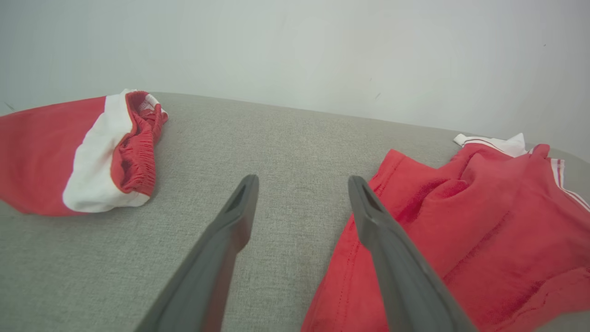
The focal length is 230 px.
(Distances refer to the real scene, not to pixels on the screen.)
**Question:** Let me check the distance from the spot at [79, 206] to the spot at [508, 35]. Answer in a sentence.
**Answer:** distance from the spot at [79, 206] to the spot at [508, 35] is roughly 83.6cm

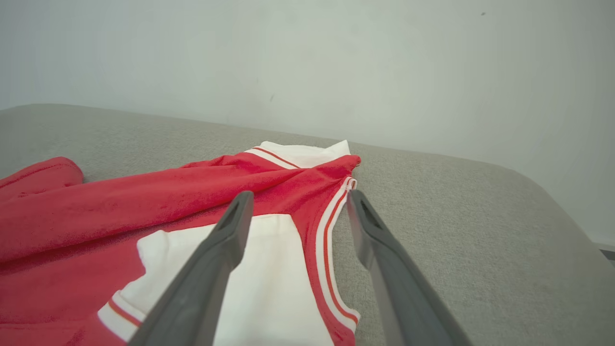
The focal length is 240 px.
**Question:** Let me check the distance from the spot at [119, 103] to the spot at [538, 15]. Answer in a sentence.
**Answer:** distance from the spot at [119, 103] to the spot at [538, 15] is roughly 94.1cm

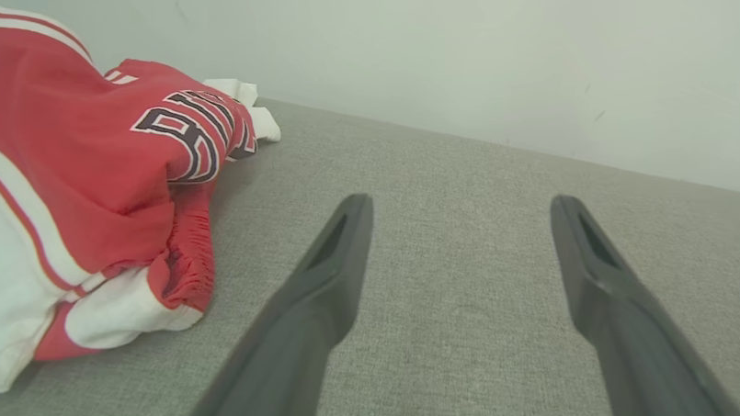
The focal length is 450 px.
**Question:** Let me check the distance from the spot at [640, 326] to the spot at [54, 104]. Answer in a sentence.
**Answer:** distance from the spot at [640, 326] to the spot at [54, 104] is roughly 26.2cm

